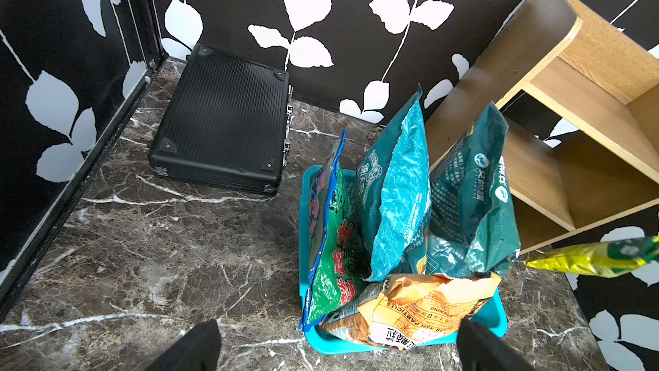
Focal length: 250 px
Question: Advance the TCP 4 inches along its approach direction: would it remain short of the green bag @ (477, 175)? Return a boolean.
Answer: True

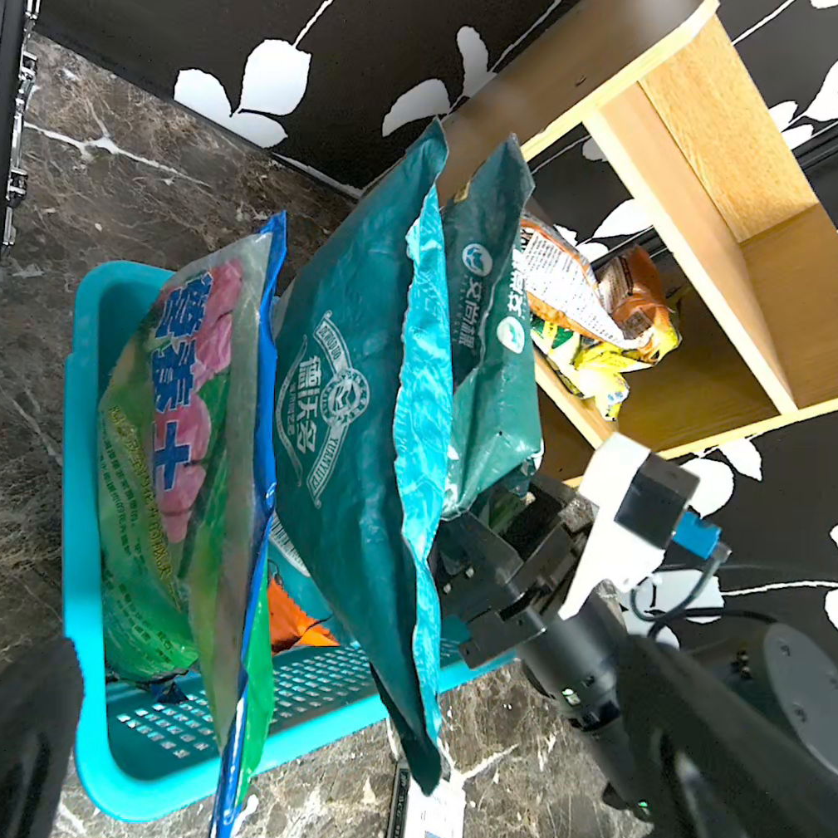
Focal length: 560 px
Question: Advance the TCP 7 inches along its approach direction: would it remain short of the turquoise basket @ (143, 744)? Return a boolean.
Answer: False

